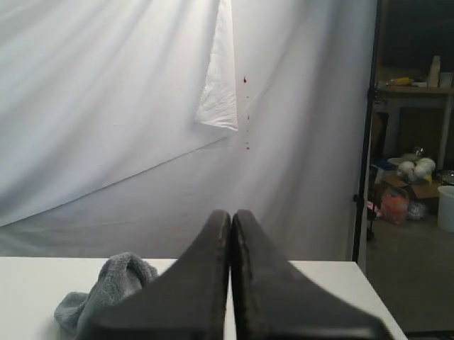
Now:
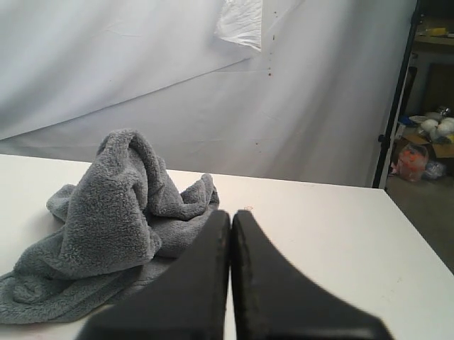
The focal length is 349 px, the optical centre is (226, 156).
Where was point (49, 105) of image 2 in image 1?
[44, 192]
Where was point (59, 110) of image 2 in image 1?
[54, 195]
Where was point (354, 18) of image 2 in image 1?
[317, 96]
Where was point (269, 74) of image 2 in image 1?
[248, 148]
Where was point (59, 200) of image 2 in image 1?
[65, 311]
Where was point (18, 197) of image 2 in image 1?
[26, 305]
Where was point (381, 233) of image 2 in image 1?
hidden
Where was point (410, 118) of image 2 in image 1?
[388, 161]
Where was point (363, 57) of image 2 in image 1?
[329, 128]
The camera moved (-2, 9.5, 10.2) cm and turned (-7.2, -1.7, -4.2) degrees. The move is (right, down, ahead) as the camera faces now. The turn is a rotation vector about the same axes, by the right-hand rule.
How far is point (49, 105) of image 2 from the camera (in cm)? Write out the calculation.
Match in image 1: (44, 192)
Lens distortion: small
Corrected for the turn = (44, 192) rotated by (7.2, 1.7, 4.2) degrees = (57, 135)
Shift in y = 135 - 105 = 30 px
Pixels from centre = 135 - 156 = -21 px
Depth = (focal length · move down - pixels from centre · move ahead) / shift = (349 · 9.5 - (-21) · 10.2) / 30 = (3315.5 - (-214.2)) / 30 = 3529.7 / 30 = 117.7 cm
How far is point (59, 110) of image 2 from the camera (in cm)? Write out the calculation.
Match in image 1: (54, 195)
Lens distortion: small
Corrected for the turn = (54, 195) rotated by (7.2, 1.7, 4.2) degrees = (67, 139)
Shift in y = 139 - 110 = 29 px
Pixels from centre = 139 - 156 = -17 px
Depth = (focal length · move down - pixels from centre · move ahead) / shift = (349 · 9.5 - (-17) · 10.2) / 29 = (3315.5 - (-173.4)) / 29 = 3488.9 / 29 = 120.3 cm
